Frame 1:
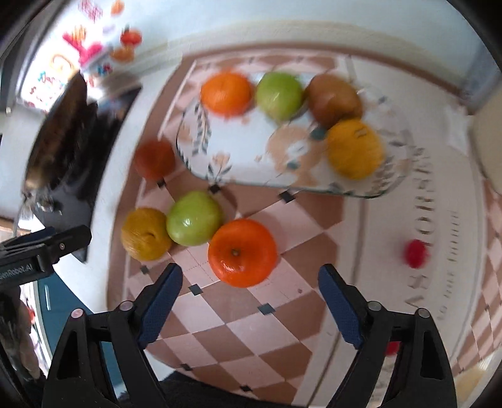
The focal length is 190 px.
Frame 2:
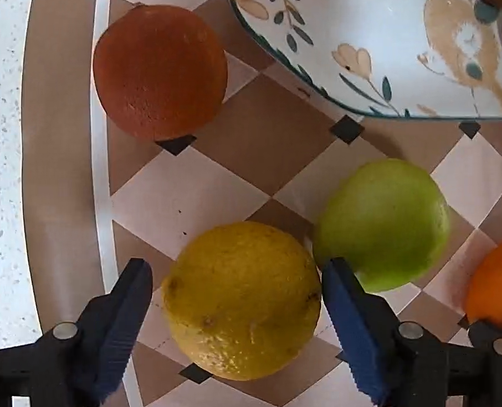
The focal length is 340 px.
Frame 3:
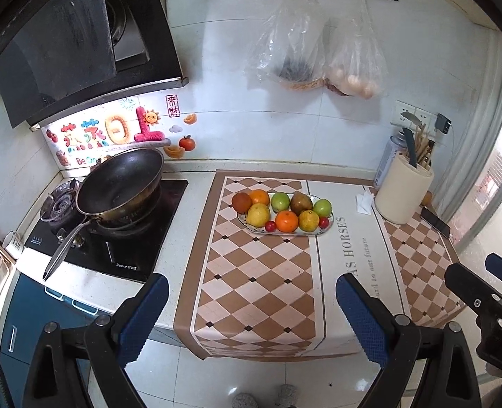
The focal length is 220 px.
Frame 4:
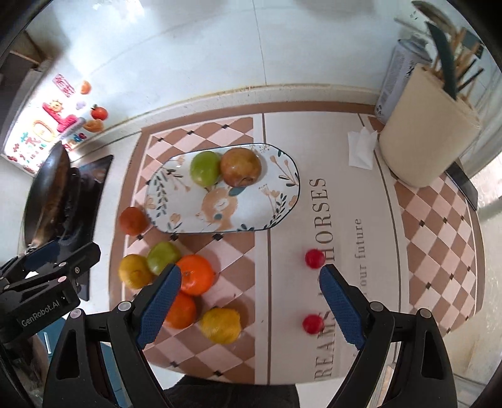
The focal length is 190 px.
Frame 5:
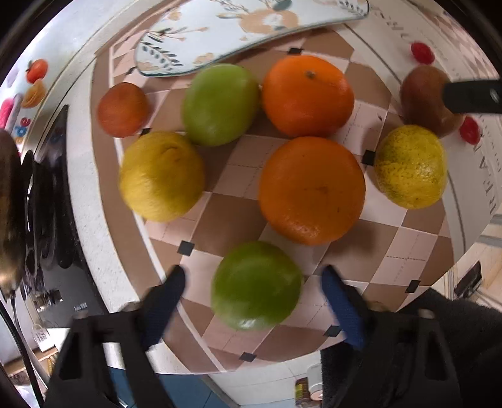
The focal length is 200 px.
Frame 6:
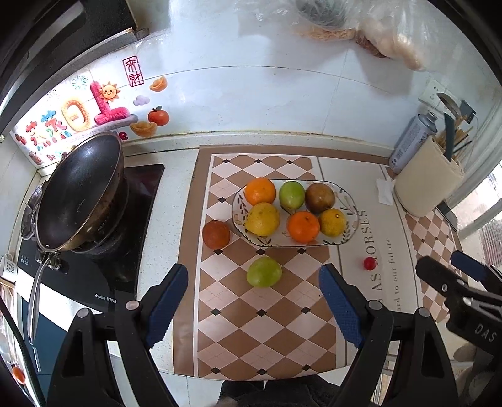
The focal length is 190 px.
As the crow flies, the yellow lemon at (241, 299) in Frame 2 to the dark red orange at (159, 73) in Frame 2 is 7.8 centimeters.
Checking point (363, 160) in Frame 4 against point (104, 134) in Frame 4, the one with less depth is point (363, 160) in Frame 4.
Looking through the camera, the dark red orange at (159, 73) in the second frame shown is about 10.5 centimeters away.
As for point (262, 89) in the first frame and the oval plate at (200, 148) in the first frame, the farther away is the oval plate at (200, 148) in the first frame.
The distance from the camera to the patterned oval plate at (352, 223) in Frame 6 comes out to 38.2 centimeters.
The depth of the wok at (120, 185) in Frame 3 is 63.4 centimeters.
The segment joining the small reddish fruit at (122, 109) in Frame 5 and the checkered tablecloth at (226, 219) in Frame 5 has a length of 13.1 centimeters.
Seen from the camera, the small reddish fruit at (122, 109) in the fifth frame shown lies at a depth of 12.5 centimeters.
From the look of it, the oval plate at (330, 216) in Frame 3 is 59.0 centimeters from the camera.
